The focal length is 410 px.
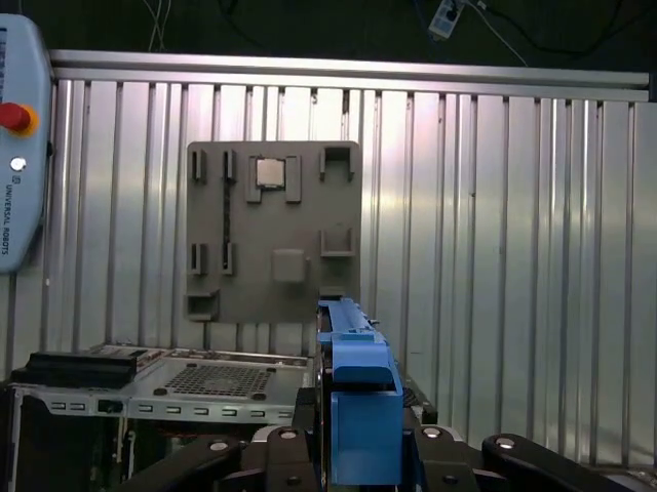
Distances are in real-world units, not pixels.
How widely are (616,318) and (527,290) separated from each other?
0.389ft

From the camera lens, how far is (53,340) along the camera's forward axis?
1.614 feet

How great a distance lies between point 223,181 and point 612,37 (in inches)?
61.46

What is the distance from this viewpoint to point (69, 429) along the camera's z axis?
0.409 m

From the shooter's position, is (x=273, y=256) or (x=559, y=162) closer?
(x=273, y=256)

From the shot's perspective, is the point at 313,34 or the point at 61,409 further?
the point at 313,34

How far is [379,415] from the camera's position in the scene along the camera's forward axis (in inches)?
4.72

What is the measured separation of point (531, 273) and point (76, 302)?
0.561 meters

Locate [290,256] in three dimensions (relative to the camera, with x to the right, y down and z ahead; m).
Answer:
(-0.031, 0.005, 0.351)

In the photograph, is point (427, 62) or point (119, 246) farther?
point (427, 62)

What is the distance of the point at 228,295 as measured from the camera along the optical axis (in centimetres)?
48.6

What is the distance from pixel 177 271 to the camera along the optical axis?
496mm

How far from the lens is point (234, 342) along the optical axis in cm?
49.4

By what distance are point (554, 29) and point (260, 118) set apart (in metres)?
1.356

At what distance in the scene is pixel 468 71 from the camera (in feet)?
1.653

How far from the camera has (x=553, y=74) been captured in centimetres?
50.4

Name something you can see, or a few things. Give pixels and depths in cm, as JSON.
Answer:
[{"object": "processor chip", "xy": [270, 171], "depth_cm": 48.2}, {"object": "grey fixture board", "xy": [272, 232], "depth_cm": 48.9}]

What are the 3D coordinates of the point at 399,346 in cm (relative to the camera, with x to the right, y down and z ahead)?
(9.0, 11.8, 49.8)
